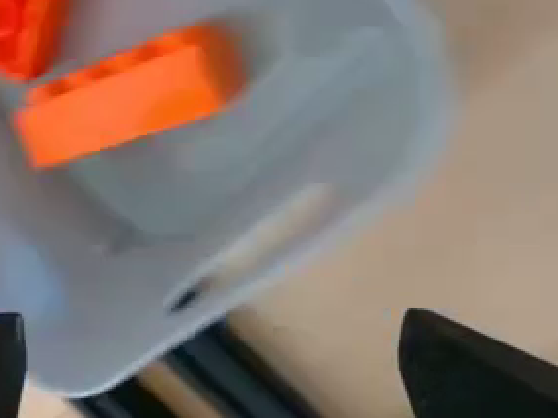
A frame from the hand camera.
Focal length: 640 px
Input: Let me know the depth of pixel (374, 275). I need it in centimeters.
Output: 21.9 centimeters.
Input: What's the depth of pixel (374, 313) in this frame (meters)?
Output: 0.225 meters.
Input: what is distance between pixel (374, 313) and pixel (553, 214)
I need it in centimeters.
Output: 6.3 centimeters.
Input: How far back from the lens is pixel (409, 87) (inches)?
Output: 7.4 inches.
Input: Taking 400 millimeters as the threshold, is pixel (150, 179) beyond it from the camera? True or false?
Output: False.
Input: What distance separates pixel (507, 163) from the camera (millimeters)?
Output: 195 millimeters.
